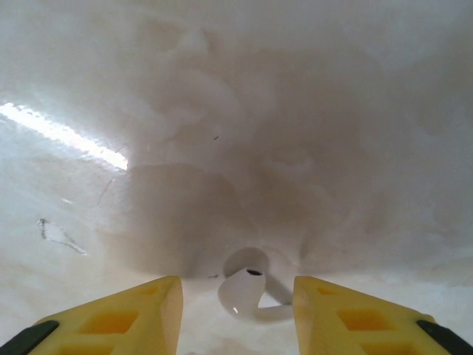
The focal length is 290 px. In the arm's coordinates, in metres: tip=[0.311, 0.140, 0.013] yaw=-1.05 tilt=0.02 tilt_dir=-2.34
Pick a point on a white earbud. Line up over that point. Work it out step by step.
White earbud: at (240, 292)
Where the gripper would land: (238, 278)
Error right in the picture ≈ 0.001 m
Error up in the picture ≈ -0.006 m
Picture right, in the arm's axes = (cos(yaw), sin(yaw)) = (cos(-1.05), sin(-1.05)) = (0.498, -0.867)
Picture up, in the arm's axes = (-sin(yaw), cos(yaw)) = (0.867, 0.498)
Move = error right × picture right + error up × picture up = 0.001 × (0.498, -0.867) + (-0.006) × (0.867, 0.498) = (-0.005, -0.004) m
Goal = tip + move = (0.311, 0.140) + (-0.005, -0.004) = (0.306, 0.136) m
Distance to move = √((-0.005)² + (-0.004)²) = 0.006 m
Lined up before the move (within 0.02 m)? 0.006 < 0.02, so yes
